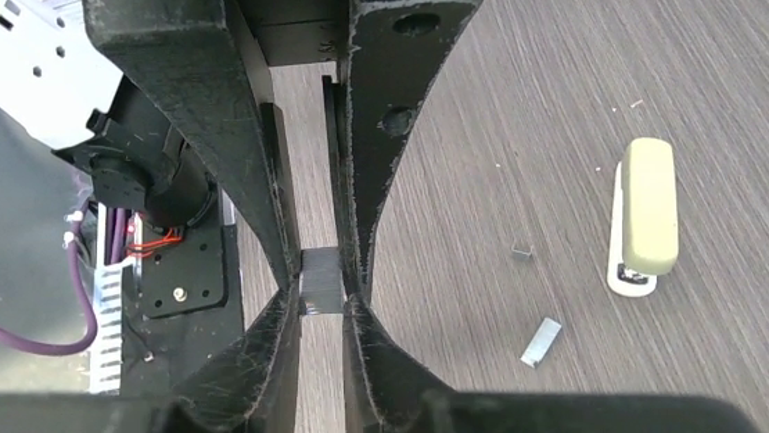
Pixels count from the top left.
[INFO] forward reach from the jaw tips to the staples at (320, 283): 0.7 centimetres
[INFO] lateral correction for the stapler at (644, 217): right
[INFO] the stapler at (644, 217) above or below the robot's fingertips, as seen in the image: above
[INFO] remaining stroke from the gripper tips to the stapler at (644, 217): 14.3 centimetres
